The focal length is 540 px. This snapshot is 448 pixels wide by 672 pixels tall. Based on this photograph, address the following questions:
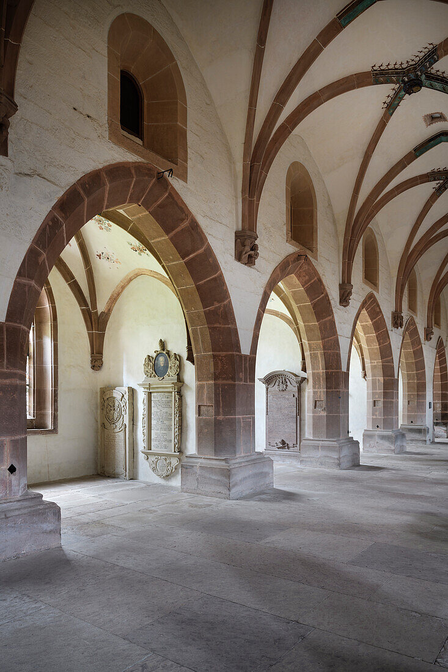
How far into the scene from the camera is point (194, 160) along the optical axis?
21.1 ft

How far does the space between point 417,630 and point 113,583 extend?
184cm

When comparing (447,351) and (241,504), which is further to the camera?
(447,351)

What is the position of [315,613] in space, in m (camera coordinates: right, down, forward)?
(0.51, 1.55, 3.01)

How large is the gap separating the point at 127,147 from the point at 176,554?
12.5 feet

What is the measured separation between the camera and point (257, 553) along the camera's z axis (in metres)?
4.15

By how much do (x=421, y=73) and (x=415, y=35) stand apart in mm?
641

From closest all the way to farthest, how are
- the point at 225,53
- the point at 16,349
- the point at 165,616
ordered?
the point at 165,616 < the point at 16,349 < the point at 225,53

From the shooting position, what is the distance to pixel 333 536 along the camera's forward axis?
4.67 m

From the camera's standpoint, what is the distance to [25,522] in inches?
158

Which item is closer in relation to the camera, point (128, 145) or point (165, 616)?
point (165, 616)

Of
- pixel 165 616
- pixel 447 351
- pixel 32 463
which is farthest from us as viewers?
pixel 447 351

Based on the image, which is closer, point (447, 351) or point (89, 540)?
point (89, 540)

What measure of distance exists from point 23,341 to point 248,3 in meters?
4.54

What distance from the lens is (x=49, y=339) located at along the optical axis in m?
9.97

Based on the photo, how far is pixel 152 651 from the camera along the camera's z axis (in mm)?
2539

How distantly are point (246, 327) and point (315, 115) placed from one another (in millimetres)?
3758

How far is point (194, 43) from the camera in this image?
639 cm

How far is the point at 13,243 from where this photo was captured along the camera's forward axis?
413cm

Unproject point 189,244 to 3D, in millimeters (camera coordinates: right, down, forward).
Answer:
(-408, -1096, 6414)

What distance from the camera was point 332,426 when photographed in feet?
31.7

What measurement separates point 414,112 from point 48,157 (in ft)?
22.0

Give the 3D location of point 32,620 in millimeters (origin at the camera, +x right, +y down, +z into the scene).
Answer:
(-1022, 1523, 2875)
